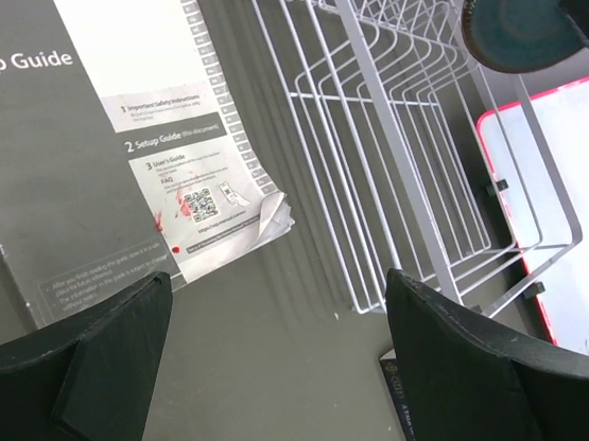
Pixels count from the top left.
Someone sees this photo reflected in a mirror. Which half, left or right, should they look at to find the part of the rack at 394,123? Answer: Left
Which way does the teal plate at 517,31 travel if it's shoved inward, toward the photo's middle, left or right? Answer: Left
